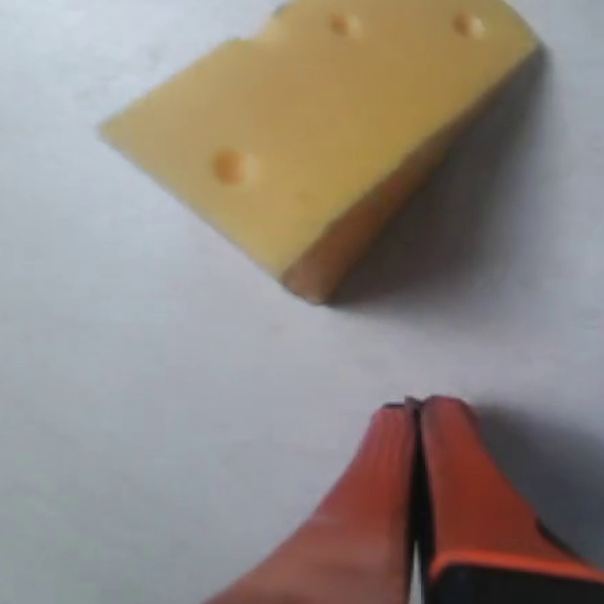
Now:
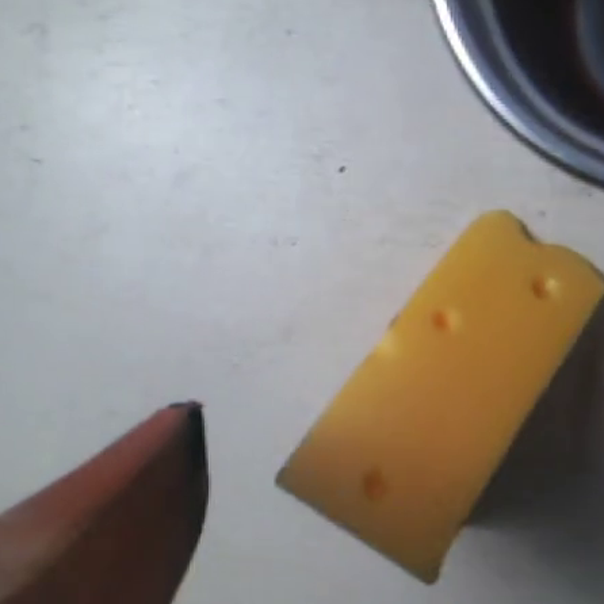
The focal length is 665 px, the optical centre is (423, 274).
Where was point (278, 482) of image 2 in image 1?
[102, 135]
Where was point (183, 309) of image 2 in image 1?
[35, 10]
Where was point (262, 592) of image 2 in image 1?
[81, 363]
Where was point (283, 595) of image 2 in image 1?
[107, 368]
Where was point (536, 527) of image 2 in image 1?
[413, 314]
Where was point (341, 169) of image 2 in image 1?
out of view
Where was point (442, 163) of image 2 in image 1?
out of view
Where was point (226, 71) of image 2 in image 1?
out of view
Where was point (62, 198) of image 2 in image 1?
out of view
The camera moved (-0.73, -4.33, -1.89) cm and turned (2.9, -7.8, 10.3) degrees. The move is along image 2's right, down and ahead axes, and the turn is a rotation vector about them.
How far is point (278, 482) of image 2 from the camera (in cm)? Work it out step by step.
Match in image 1: (102, 135)
Lens distortion: small
Corrected for the turn = (102, 135) rotated by (-2.9, 7.8, -10.3) degrees = (194, 224)
Parallax in y = 224 − 482 = -258 px
Pixels from centre = 224 − 274 = -50 px
Depth = (focal length × move down − pixels from centre × move ahead) / parallax = (665 × (-4.33) − (-50) × (-1.89)) / (-258) = (-2879.45 − 94.5) / (-258) = -2973.95 / (-258) = 11.5 cm
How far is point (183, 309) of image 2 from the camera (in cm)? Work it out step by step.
Match in image 1: (35, 10)
Lens distortion: small
Corrected for the turn = (35, 10) rotated by (-2.9, 7.8, -10.3) degrees = (119, 124)
Parallax in y = 124 − 309 = -185 px
Pixels from centre = 124 − 274 = -150 px
Depth = (focal length × move down − pixels from centre × move ahead) / parallax = (665 × (-4.33) − (-150) × (-1.89)) / (-185) = (-2879.45 − 283.5) / (-185) = -3162.95 / (-185) = 17.1 cm
